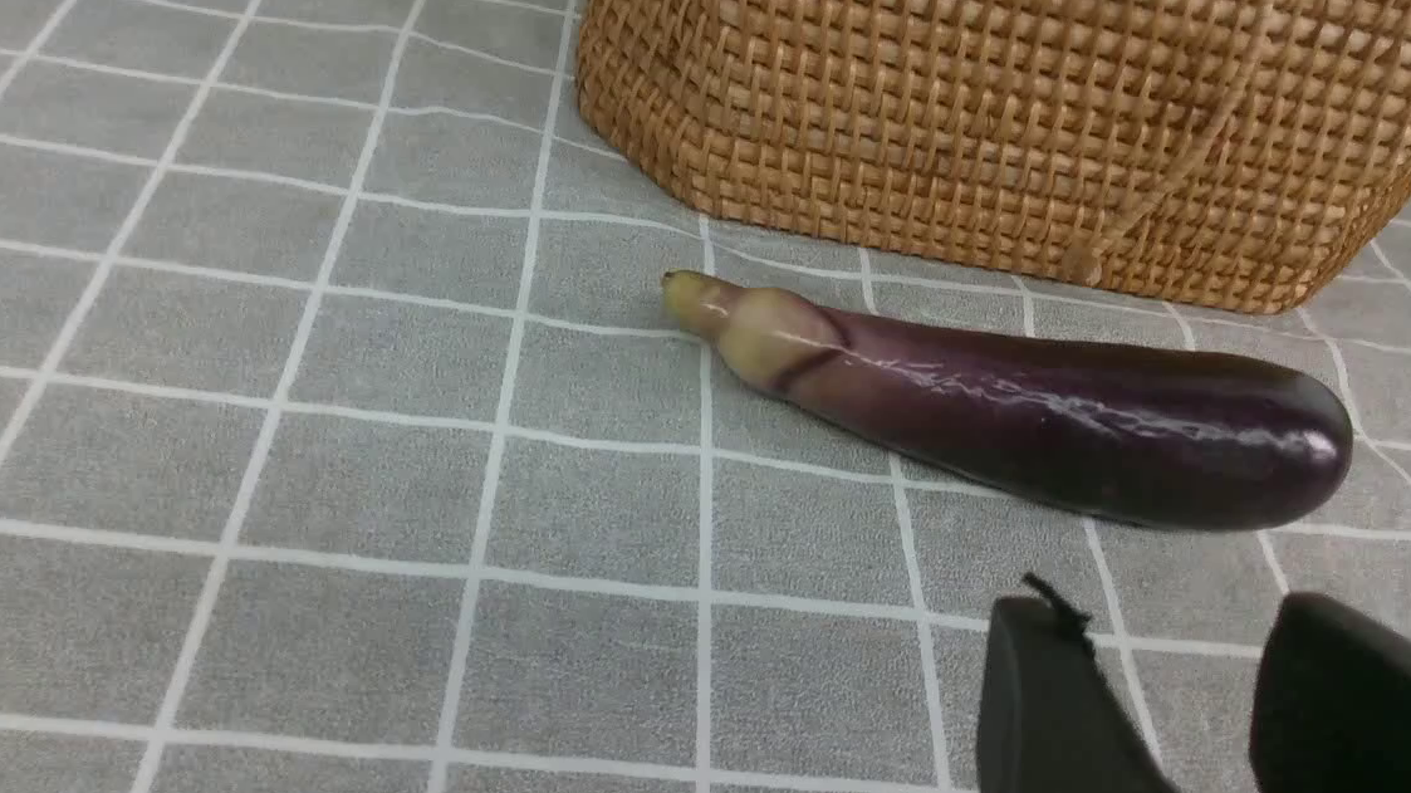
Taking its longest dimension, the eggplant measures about 6 in.
